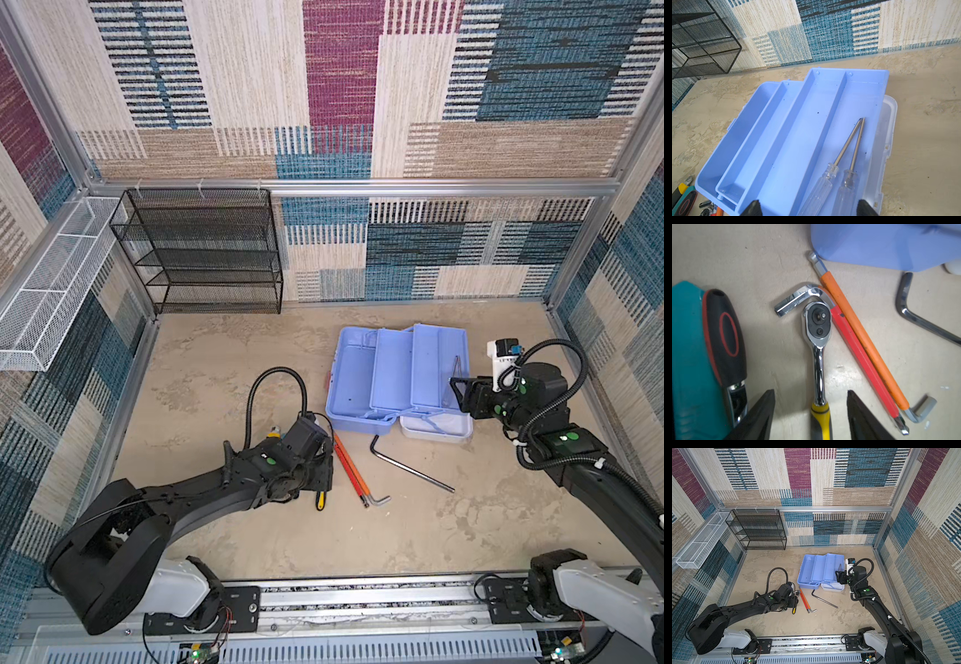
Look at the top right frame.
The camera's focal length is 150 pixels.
The lateral shift required before the jaws line up with the outer tray at (857, 105) is 7.4 cm right.
In the gripper's frame, the outer tray at (857, 105) sits relative to its pointing line, up or down, at 1.5 cm up.
The outer tray at (857, 105) lies ahead of the gripper tips, along the gripper axis, by 14.3 cm.
